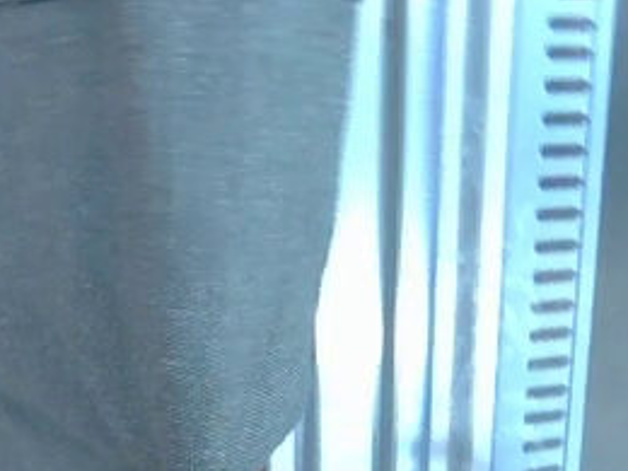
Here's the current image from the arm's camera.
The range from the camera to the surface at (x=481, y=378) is 13.5 inches.
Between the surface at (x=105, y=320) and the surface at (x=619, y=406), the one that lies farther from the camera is the surface at (x=619, y=406).
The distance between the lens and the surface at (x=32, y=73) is 6.1 inches.
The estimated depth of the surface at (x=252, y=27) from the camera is 5.6 inches.
